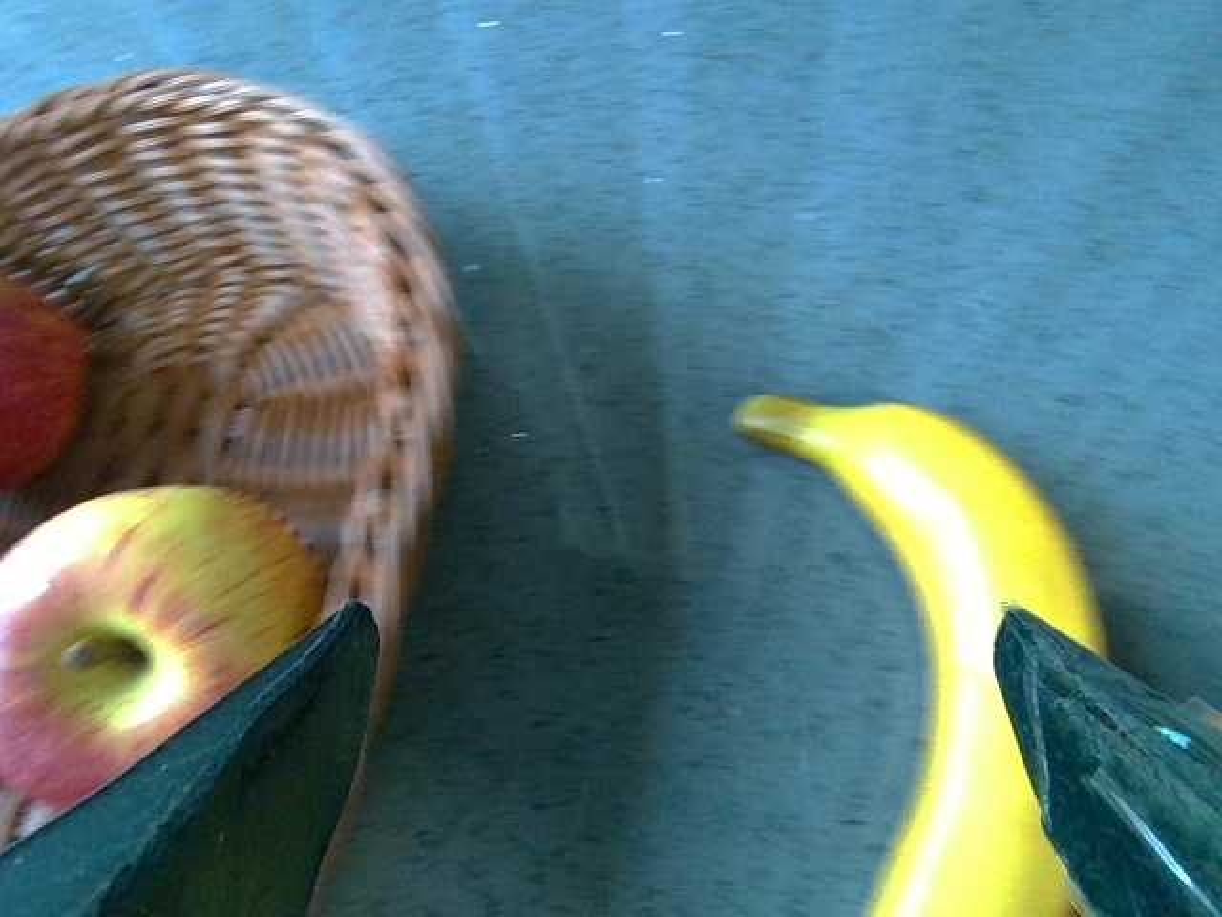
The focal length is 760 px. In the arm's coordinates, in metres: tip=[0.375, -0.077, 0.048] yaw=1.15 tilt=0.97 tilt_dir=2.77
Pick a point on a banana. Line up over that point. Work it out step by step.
Banana: at (978, 543)
Going straight down, the gripper lands at: (660, 736)
Offset right in the picture ≈ 0.081 m
Offset up in the picture ≈ 0.043 m
Picture right, in the arm's axes = (cos(yaw), sin(yaw)) = (cos(1.15), sin(1.15)) = (0.408, 0.913)
Picture up, in the arm's axes = (-sin(yaw), cos(yaw)) = (-0.913, 0.408)
Move = offset right × picture right + offset up × picture up = 0.081 × (0.408, 0.913) + 0.043 × (-0.913, 0.408) = (-0.006, 0.091) m
Target = tip + move = (0.375, -0.077) + (-0.006, 0.091) = (0.369, 0.014) m
Length of the move = √((-0.006)² + 0.091²) = 0.091 m
Lined up already (within 0.02 m)? 0.091 ≥ 0.02, so no
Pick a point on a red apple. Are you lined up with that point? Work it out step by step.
Red apple: at (44, 358)
Going straight down, the gripper lands at: (660, 736)
Offset right in the picture ≈ -0.185 m
Offset up in the picture ≈ 0.100 m
Picture right, in the arm's axes = (cos(yaw), sin(yaw)) = (cos(1.15), sin(1.15)) = (0.408, 0.913)
Picture up, in the arm's axes = (-sin(yaw), cos(yaw)) = (-0.913, 0.408)
Move = offset right × picture right + offset up × picture up = -0.185 × (0.408, 0.913) + 0.100 × (-0.913, 0.408) = (-0.167, -0.128) m
Target = tip + move = (0.375, -0.077) + (-0.167, -0.128) = (0.208, -0.205) m
Length of the move = √((-0.167)² + (-0.128)²) = 0.210 m
Lined up (within 0.02 m)? 0.210 ≥ 0.02, so no
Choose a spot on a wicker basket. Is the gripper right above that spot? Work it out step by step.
Wicker basket: at (239, 249)
Going straight down, the gripper lands at: (660, 736)
Offset right in the picture ≈ -0.154 m
Offset up in the picture ≈ 0.167 m
Picture right, in the arm's axes = (cos(yaw), sin(yaw)) = (cos(1.15), sin(1.15)) = (0.408, 0.913)
Picture up, in the arm's axes = (-sin(yaw), cos(yaw)) = (-0.913, 0.408)
Move = offset right × picture right + offset up × picture up = -0.154 × (0.408, 0.913) + 0.167 × (-0.913, 0.408) = (-0.215, -0.072) m
Target = tip + move = (0.375, -0.077) + (-0.215, -0.072) = (0.160, -0.149) m
Length of the move = √((-0.215)² + (-0.072)²) = 0.227 m
Lined up (within 0.02 m)? 0.227 ≥ 0.02, so no
